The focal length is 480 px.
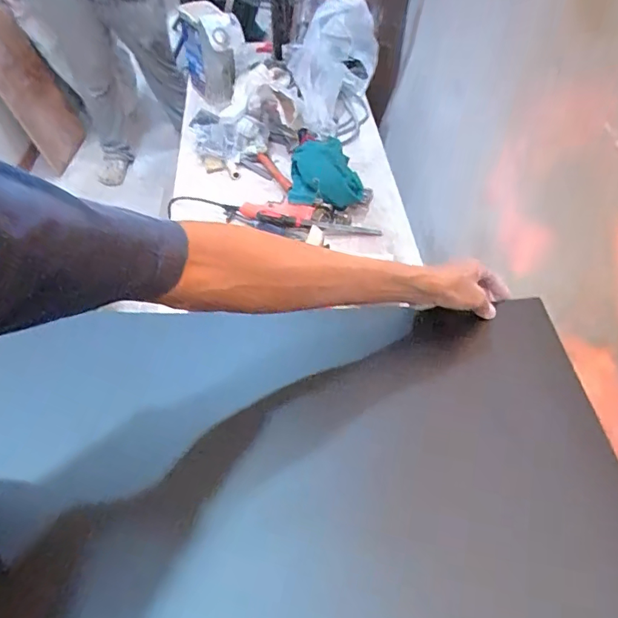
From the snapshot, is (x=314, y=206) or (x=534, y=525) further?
(x=314, y=206)

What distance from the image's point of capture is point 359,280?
1.586ft

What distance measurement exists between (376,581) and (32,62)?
2495 millimetres

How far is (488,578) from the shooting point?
466 mm

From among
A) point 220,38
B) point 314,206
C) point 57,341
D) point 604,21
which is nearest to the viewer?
point 57,341

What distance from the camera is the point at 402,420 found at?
487 millimetres

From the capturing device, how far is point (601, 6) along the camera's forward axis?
0.658 m

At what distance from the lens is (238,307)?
17.13 inches

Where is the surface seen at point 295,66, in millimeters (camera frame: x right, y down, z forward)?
(-46, -842, 1696)

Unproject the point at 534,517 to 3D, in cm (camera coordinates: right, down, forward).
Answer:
(21.6, 20.1, 45.6)

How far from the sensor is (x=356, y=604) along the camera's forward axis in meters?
0.485

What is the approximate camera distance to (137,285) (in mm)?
347

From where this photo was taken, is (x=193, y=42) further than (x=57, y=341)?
Yes

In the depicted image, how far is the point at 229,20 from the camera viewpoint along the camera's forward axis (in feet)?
4.747

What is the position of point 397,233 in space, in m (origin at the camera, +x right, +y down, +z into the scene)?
(0.239, -0.202, 1.302)

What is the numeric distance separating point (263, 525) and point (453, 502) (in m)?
0.197

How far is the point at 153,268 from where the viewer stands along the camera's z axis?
0.349 m

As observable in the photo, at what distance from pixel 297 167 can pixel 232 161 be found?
0.667ft

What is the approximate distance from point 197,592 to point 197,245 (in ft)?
1.156

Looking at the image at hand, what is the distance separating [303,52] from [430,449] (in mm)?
1533

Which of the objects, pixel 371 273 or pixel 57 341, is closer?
pixel 371 273

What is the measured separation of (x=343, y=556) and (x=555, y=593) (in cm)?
20.3

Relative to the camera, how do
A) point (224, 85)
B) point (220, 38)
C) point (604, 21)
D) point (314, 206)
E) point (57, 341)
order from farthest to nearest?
point (224, 85) → point (220, 38) → point (314, 206) → point (604, 21) → point (57, 341)
